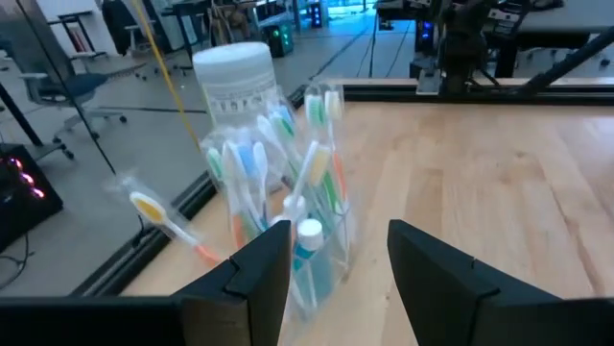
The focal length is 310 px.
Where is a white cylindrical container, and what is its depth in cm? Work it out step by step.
Position in the image: (233, 66)
Edges: (202, 91), (274, 76)
Apparent size = √((274 − 202)² + (91 − 76)²) = 74 px
Physical size ≈ 9.9 cm
Depth = focal length × physical size / apparent size = 310 × 9.9 / 74 = 41.5 cm
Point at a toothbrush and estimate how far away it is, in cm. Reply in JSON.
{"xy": [150, 208], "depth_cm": 23.2}
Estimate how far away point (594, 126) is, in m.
0.54
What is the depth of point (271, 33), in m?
4.78
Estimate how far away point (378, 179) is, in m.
0.49
